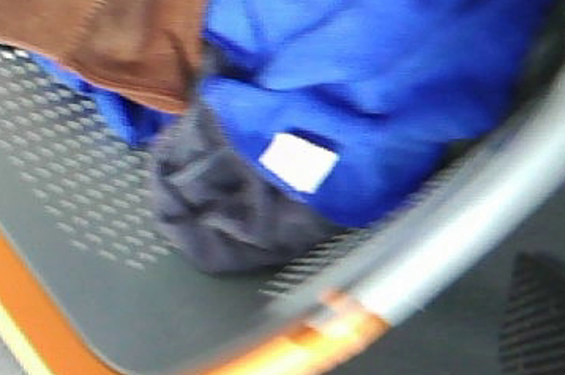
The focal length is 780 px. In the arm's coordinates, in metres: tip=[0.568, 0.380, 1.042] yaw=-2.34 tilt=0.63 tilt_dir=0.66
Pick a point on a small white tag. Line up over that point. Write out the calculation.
Small white tag: pixel (299, 163)
Spot straight below the gripper: (557, 47)
Error right in the image: about -0.091 m
Error up in the image: about -0.059 m
Image right, in the arm's axes = (cos(yaw), sin(yaw)) = (cos(-2.34), sin(-2.34)) = (-0.696, -0.718)
Image up, in the arm's axes = (-sin(yaw), cos(yaw)) = (0.718, -0.696)
Move = error right * image right + error up * image up = -0.091 * (-0.696, -0.718) + (-0.059) * (0.718, -0.696) = (0.021, 0.106) m
Goal = tip + move = (0.568, 0.380) + (0.021, 0.106) = (0.589, 0.486) m
Length of the move = sqrt(0.021^2 + 0.106^2) = 0.108 m
Lined up before moving (within 0.02 m)? 0.108 >= 0.02, so no
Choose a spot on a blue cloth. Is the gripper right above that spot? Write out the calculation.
Blue cloth: pixel (385, 0)
Spot straight below the gripper: (557, 47)
Error right in the image: about -0.055 m
Error up in the image: about 0.021 m
Image right, in the arm's axes = (cos(yaw), sin(yaw)) = (cos(-2.34), sin(-2.34)) = (-0.696, -0.718)
Image up, in the arm's axes = (-sin(yaw), cos(yaw)) = (0.718, -0.696)
Move = error right * image right + error up * image up = -0.055 * (-0.696, -0.718) + 0.021 * (0.718, -0.696) = (0.053, 0.025) m
Goal = tip + move = (0.568, 0.380) + (0.053, 0.025) = (0.621, 0.405) m
Length of the move = sqrt(0.053^2 + 0.025^2) = 0.059 m
Lined up (within 0.02 m)? 0.059 >= 0.02, so no
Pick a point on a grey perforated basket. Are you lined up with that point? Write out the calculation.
Grey perforated basket: pixel (166, 363)
Spot straight below the gripper: (557, 47)
Error right in the image: about -0.101 m
Error up in the image: about -0.121 m
Image right, in the arm's axes = (cos(yaw), sin(yaw)) = (cos(-2.34), sin(-2.34)) = (-0.696, -0.718)
Image up, in the arm's axes = (-sin(yaw), cos(yaw)) = (0.718, -0.696)
Move = error right * image right + error up * image up = -0.101 * (-0.696, -0.718) + (-0.121) * (0.718, -0.696) = (-0.017, 0.157) m
Goal = tip + move = (0.568, 0.380) + (-0.017, 0.157) = (0.551, 0.537) m
Length of the move = sqrt((-0.017)^2 + 0.157^2) = 0.158 m
Lined up (within 0.02 m)? 0.158 >= 0.02, so no
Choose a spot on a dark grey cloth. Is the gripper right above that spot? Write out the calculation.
Dark grey cloth: pixel (212, 207)
Spot straight below the gripper: (557, 47)
Error right in the image: about -0.133 m
Error up in the image: about -0.090 m
Image right, in the arm's axes = (cos(yaw), sin(yaw)) = (cos(-2.34), sin(-2.34)) = (-0.696, -0.718)
Image up, in the arm's axes = (-sin(yaw), cos(yaw)) = (0.718, -0.696)
Move = error right * image right + error up * image up = -0.133 * (-0.696, -0.718) + (-0.090) * (0.718, -0.696) = (0.028, 0.158) m
Goal = tip + move = (0.568, 0.380) + (0.028, 0.158) = (0.596, 0.538) m
Length of the move = sqrt(0.028^2 + 0.158^2) = 0.160 m
Lined up (within 0.02 m)? 0.160 >= 0.02, so no
